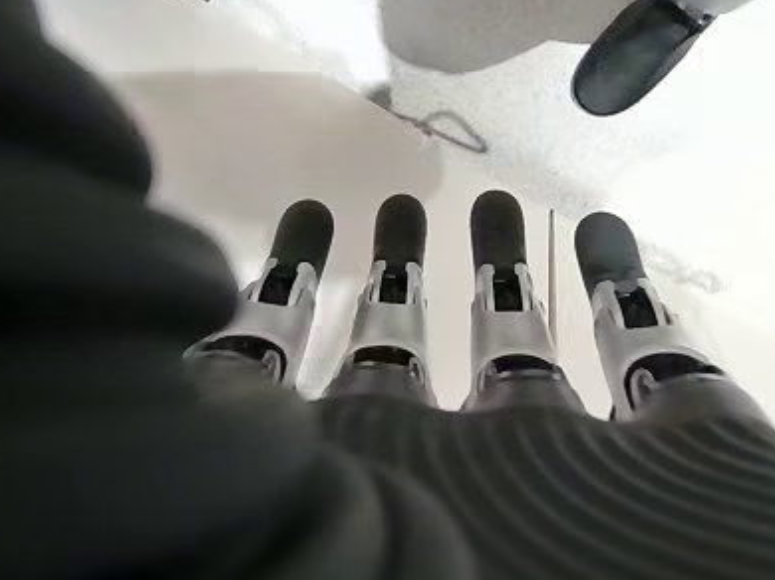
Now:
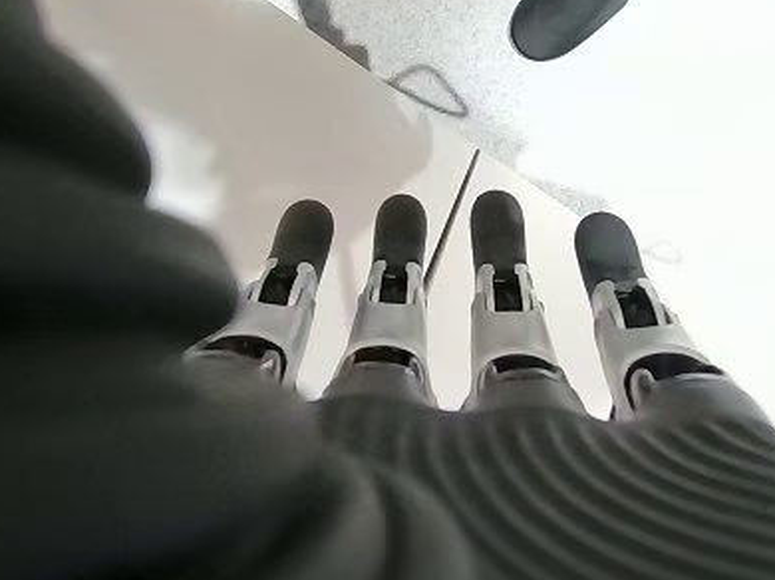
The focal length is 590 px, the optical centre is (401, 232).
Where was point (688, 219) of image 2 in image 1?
[767, 263]
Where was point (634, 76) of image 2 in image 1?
[699, 125]
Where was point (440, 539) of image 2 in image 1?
on the gripper
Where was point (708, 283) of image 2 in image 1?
out of view
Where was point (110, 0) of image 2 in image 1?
[211, 114]
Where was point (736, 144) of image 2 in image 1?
out of view
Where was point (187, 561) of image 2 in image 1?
on the gripper
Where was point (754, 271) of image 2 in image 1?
out of view
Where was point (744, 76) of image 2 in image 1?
out of view
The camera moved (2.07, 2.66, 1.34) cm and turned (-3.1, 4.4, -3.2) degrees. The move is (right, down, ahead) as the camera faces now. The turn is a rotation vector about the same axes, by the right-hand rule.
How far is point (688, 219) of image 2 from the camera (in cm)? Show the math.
Match in image 1: (767, 263)
Lens distortion: small
Without the rotation = (767, 263) rotated by (3.1, -4.4, 3.2) degrees = (705, 249)
Disparity in y = 249 - 219 = 30 px
Pixels from centre = 249 - 232 = 17 px
Depth = (focal length × move down - pixels from centre × move ahead) / disparity = (590 × 2.66 - 17 × 1.34) / 30 = (1569.4 - 22.78) / 30 = 1546.62 / 30 = 51.6 cm
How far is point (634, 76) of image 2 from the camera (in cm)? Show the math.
Match in image 1: (699, 125)
Lens distortion: small
Without the rotation = (699, 125) rotated by (3.1, -4.4, 3.2) degrees = (653, 111)
Disparity in y = 111 - 76 = 35 px
Pixels from centre = 111 - 232 = -121 px
Depth = (focal length × move down - pixels from centre × move ahead) / disparity = (590 × 2.66 - (-121) × 1.34) / 35 = (1569.4 - (-162.14)) / 35 = 1731.54 / 35 = 49.5 cm
